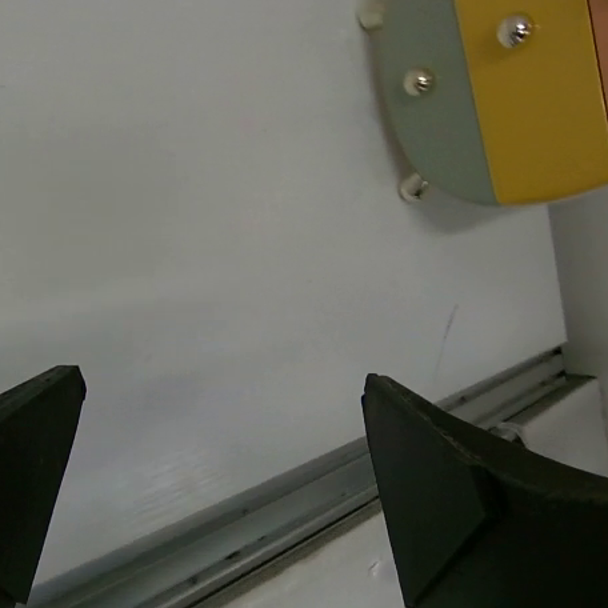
Compared with panning left, does panning the camera right carry less or more chance of the shiny round knob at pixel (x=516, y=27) blocking the middle of the view?
more
If the gripper moved sideways into the shiny round knob, which side of the gripper, left or right, would trail behind the contact, as the camera sees it?
left
